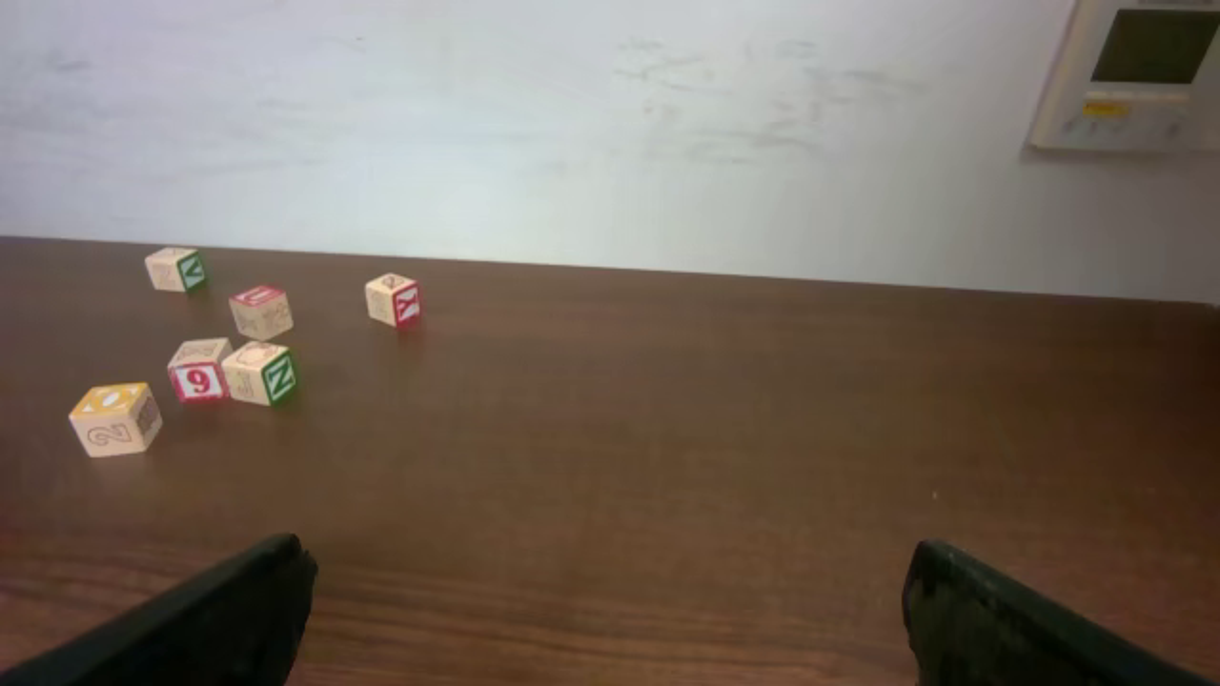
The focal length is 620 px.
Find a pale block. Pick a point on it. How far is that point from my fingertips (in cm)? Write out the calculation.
Where the fingertips would meet: at (603, 567), depth ≈ 9.5 cm
Pale block: at (117, 416), depth ≈ 35.0 cm
Ahead = object depth - fingertip depth = 35.0 - 9.5 = 25.5 cm
Right of the fingertips ≈ -27.9 cm
Down from the fingertips ≈ 0.8 cm
Straight-line distance = √(ahead² + right² + down²) = √(25.5² + (-27.9)² + 0.8²) = 37.8 cm
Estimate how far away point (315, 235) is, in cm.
63.6
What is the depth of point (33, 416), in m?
0.39
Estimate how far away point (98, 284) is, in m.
0.56
